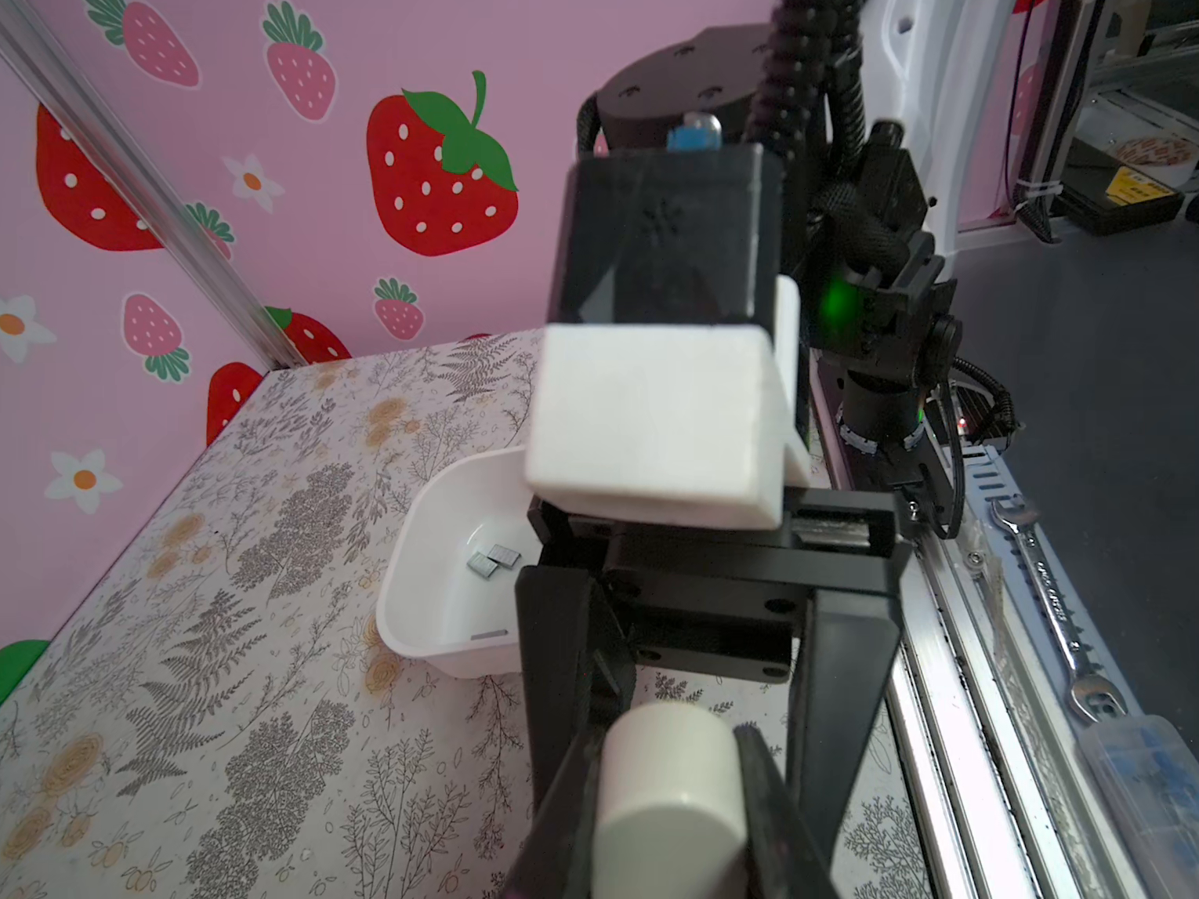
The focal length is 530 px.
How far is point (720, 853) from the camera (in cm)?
6.9
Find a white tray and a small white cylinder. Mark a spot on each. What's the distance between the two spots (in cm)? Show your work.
White tray: at (429, 527), depth ~ 42.0 cm
Small white cylinder: at (667, 806), depth ~ 6.8 cm
Difference in the image plane ~ 19.4 cm
Depth difference = 42.0 - 6.8 = 35.2 cm
Straight-line distance = sqrt(difference in the image plane**2 + depth difference**2) = sqrt(19.4**2 + 35.2**2) = 40.2 cm
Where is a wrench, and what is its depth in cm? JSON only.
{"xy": [1049, 602], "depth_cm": 33.8}
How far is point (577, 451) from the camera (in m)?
0.067
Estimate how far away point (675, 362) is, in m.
0.064
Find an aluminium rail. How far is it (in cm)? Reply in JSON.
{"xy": [960, 691], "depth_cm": 32.3}
